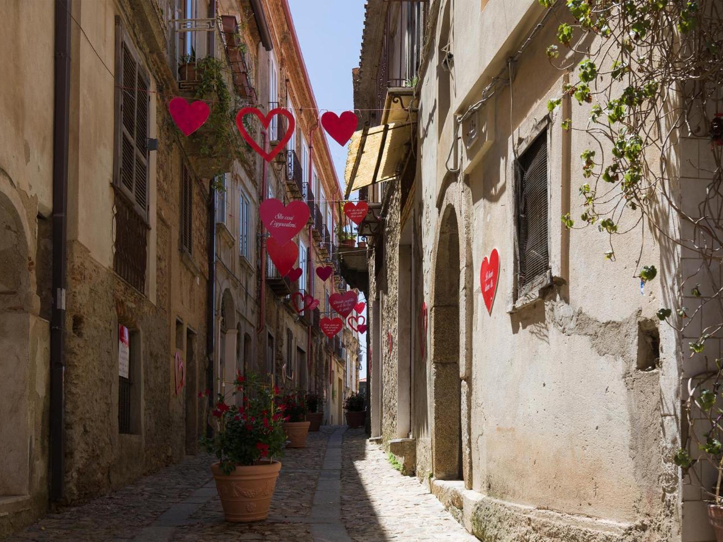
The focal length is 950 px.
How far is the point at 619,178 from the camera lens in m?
4.37

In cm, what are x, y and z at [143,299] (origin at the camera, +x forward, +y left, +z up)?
(1114, 257, -34)

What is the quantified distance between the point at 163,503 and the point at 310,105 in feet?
81.8

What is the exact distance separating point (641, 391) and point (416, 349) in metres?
7.96

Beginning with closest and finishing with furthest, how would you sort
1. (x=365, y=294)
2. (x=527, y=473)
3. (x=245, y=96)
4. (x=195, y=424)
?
(x=527, y=473), (x=195, y=424), (x=245, y=96), (x=365, y=294)

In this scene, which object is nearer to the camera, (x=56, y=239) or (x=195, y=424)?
(x=56, y=239)

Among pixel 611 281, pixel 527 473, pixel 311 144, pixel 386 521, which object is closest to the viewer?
pixel 611 281

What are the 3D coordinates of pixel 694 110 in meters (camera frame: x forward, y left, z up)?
(3.90, -1.36, 0.66)

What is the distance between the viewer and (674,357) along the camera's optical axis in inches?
151

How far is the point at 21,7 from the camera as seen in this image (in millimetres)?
7132

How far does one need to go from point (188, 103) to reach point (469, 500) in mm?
7965

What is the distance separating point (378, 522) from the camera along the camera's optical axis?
767cm

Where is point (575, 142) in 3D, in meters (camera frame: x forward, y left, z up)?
(5.16, -1.16, 0.69)

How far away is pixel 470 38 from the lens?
297 inches

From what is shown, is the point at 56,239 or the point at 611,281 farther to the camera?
the point at 56,239

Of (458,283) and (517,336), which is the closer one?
(517,336)

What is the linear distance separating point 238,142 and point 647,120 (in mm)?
11247

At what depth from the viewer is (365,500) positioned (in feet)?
29.7

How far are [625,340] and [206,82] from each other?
977 centimetres

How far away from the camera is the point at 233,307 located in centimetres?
1896

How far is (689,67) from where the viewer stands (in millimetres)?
3853

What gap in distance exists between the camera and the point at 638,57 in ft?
13.7

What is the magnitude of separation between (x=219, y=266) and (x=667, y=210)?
44.9ft
